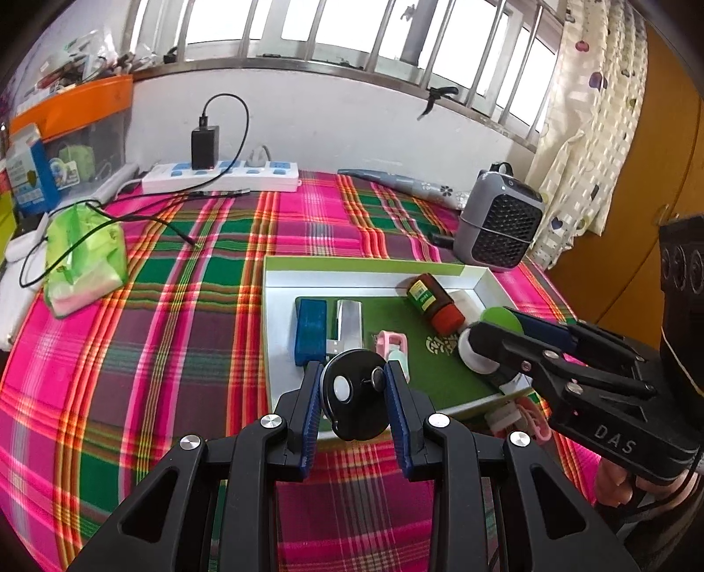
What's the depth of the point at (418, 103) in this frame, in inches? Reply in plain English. The range from the camera to the point at (418, 103) is 19.8 inches.
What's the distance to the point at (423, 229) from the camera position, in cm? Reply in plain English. In this image, the depth of the point at (423, 229) is roughly 38.8 centimeters.
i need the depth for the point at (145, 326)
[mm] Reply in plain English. In camera coordinates, the point at (145, 326) has a depth of 173 millimeters.
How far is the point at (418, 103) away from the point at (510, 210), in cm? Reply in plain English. The direct distance between the point at (418, 103) and the point at (510, 210) works out to 42.0 centimeters.
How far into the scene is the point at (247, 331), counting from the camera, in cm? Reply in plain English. The distance between the lens and the point at (247, 331) is 19.5 centimeters.
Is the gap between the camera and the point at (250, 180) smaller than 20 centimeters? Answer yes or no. no
